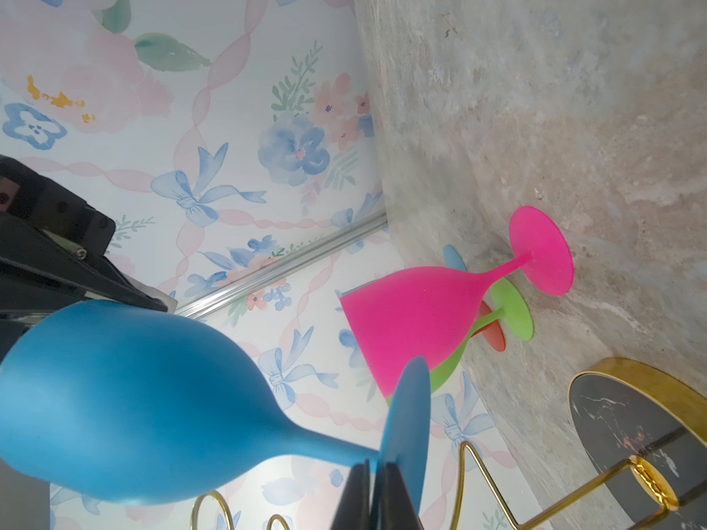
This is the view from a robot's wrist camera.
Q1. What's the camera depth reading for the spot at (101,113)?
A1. around 51.4 centimetres

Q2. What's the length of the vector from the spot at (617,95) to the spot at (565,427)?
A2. around 33.5 centimetres

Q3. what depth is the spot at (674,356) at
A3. around 19.0 centimetres

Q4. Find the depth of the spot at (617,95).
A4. around 16.6 centimetres

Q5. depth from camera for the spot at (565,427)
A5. around 36.4 centimetres

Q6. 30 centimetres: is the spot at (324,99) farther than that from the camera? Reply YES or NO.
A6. YES

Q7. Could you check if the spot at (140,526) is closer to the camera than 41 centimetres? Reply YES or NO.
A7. NO

